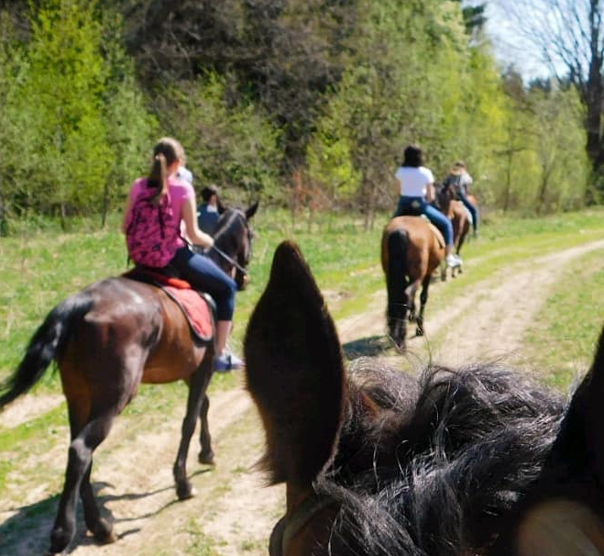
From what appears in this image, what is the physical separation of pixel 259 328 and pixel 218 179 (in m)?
24.6

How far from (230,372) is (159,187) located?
12.5 ft

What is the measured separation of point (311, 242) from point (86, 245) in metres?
6.12

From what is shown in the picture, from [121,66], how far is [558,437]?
25.8 meters

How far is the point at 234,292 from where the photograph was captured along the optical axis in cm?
694

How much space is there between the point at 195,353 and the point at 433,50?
28.4 m

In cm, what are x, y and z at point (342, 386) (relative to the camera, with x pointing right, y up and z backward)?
(9, -23, -159)

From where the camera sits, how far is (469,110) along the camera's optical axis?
34516mm

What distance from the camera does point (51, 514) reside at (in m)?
5.87

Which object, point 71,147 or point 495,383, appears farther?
point 71,147

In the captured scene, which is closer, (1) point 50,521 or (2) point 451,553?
(2) point 451,553

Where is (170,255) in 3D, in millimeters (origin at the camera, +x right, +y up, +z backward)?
(-1105, 192, -6310)

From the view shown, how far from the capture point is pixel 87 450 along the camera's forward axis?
5296 mm

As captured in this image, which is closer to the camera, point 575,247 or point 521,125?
point 575,247

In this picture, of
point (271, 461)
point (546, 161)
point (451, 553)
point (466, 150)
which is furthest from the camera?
point (546, 161)

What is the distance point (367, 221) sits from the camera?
25238mm

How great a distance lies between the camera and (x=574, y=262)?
18.7 meters

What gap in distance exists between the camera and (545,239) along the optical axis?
83.8 ft

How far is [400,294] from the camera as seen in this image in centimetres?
1013

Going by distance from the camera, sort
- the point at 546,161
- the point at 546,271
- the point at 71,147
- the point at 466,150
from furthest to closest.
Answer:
the point at 546,161 → the point at 466,150 → the point at 71,147 → the point at 546,271

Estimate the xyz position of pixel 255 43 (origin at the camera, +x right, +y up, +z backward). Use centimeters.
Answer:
(-192, 968, -3037)

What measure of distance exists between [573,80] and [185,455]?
4501 cm

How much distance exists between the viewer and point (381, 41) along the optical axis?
27372 mm
